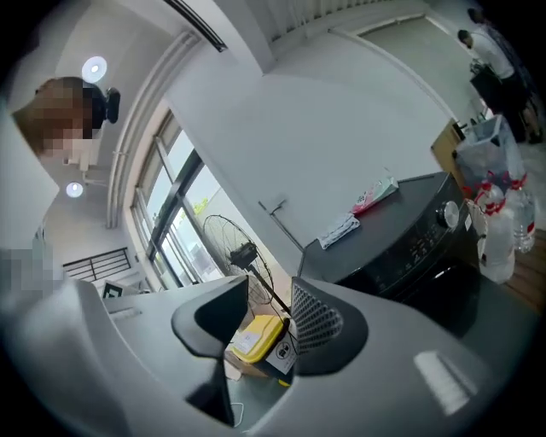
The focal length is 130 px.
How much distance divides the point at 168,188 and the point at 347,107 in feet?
8.962

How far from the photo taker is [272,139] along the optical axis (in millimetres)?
1019

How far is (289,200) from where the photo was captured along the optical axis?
40.86 inches

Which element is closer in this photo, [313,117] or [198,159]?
[313,117]

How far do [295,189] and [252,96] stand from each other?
1.058m

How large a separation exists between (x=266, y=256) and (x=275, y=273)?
0.227m

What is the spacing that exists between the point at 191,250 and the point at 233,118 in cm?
200.2

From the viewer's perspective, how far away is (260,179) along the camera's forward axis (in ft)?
3.597

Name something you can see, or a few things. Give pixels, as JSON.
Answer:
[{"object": "washing machine", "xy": [402, 230]}, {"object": "round knob", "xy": [450, 214]}]

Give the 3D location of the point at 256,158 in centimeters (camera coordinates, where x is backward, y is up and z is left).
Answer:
(-108.4, 50.0, 13.3)

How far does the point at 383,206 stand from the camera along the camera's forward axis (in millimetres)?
379

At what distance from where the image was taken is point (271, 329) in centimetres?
64.6

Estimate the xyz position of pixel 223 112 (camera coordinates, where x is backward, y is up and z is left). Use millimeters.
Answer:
(-1137, 1114, 523)

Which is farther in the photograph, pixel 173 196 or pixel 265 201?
pixel 173 196

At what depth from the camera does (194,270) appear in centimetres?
194.5

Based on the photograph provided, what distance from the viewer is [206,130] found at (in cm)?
122.8

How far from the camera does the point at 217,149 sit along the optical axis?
120.3 cm
